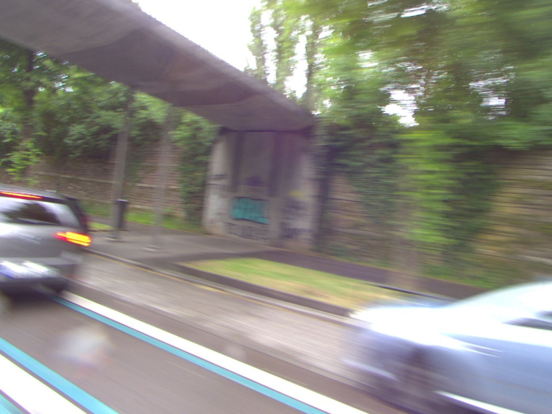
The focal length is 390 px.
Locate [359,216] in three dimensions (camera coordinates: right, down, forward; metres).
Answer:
(2.94, 0.31, 13.42)

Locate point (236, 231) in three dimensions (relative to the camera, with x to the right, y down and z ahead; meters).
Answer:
(-1.59, 0.96, 15.96)

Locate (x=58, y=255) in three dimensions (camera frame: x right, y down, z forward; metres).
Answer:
(-2.79, 0.61, 5.28)

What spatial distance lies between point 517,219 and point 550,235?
0.91 meters

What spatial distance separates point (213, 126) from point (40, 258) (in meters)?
14.0

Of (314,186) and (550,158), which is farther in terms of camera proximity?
(314,186)

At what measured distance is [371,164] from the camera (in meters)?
13.4

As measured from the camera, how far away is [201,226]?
58.6ft

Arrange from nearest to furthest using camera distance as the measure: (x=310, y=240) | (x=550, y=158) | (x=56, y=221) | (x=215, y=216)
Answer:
1. (x=56, y=221)
2. (x=550, y=158)
3. (x=310, y=240)
4. (x=215, y=216)

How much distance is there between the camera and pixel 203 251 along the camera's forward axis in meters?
12.0

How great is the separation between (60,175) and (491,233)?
25.4 metres

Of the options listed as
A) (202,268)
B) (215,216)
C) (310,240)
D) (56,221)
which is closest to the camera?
(56,221)

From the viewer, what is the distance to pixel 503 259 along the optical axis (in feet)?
34.5

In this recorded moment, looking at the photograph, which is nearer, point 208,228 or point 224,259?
point 224,259

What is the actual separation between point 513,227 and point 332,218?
5641 millimetres

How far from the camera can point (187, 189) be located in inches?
744

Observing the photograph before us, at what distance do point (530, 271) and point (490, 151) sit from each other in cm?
355

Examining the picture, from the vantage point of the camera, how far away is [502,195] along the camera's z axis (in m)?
10.9

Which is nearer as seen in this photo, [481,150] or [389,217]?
[481,150]

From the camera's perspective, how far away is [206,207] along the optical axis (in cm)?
1797

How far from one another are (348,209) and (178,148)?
9.80m

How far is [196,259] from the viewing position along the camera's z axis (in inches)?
419

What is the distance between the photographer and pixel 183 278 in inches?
334
